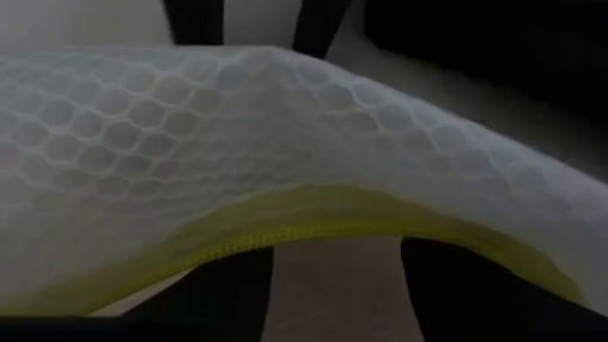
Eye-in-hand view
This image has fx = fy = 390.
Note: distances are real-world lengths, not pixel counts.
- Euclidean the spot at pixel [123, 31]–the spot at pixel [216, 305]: 12.7 cm
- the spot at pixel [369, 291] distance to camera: 11.9 cm
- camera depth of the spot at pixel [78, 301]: 9.2 cm
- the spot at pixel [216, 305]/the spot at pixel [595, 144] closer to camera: The spot at pixel [216, 305]
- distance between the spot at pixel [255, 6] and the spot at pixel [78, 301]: 12.2 cm
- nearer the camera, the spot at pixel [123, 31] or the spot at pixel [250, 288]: The spot at pixel [250, 288]
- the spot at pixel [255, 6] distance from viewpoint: 15.5 cm
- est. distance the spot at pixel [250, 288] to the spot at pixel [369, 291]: 5.2 cm
